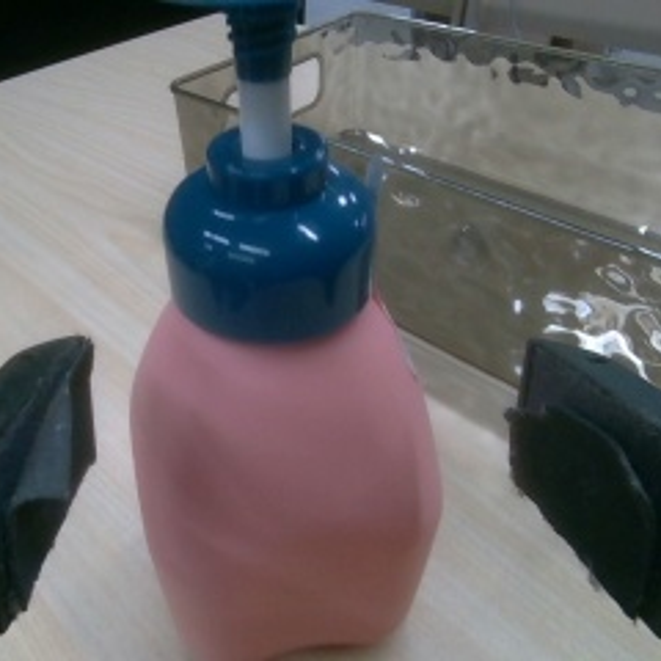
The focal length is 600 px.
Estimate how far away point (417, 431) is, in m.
0.12
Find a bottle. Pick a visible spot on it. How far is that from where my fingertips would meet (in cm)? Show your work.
Where the fingertips would meet: pixel (294, 365), depth ~ 11.2 cm
Bottle: pixel (285, 461), depth ~ 11.0 cm
Ahead = object depth - fingertip depth = 11.0 - 11.2 = -0.2 cm
Right of the fingertips ~ -0.2 cm
Down from the fingertips ~ 1.8 cm
Total distance = sqrt(ahead**2 + right**2 + down**2) = sqrt((-0.2)**2 + (-0.2)**2 + 1.8**2) = 1.8 cm
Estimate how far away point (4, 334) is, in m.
0.28
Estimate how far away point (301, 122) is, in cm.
36.9
